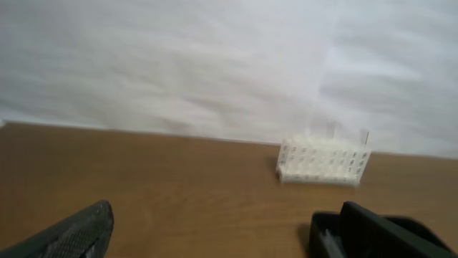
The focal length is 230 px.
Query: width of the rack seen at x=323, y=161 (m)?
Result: 0.095m
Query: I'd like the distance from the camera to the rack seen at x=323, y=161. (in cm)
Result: 48.4cm
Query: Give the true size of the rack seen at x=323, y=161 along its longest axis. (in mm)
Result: 184mm
